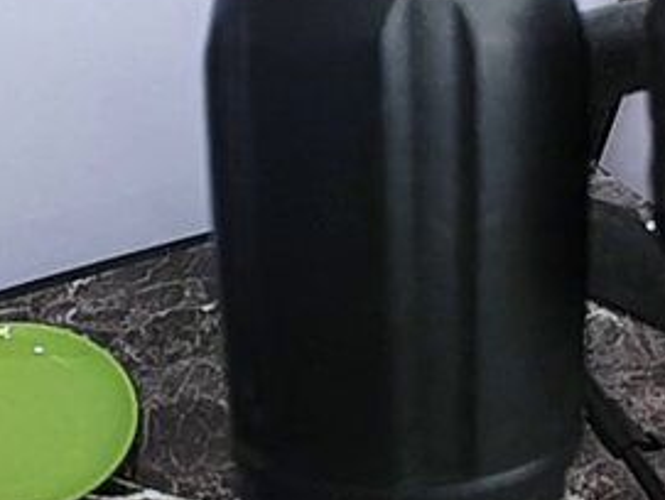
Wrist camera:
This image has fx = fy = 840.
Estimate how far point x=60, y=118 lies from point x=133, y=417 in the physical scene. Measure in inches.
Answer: 8 inches
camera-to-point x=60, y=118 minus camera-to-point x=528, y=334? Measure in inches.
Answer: 20 inches
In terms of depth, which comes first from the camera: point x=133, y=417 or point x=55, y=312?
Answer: Point x=133, y=417
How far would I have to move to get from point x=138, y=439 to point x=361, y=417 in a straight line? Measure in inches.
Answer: 17 inches
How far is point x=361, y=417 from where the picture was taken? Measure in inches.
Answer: 2 inches
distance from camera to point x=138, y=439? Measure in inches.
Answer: 18 inches
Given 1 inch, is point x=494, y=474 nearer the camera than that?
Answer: No
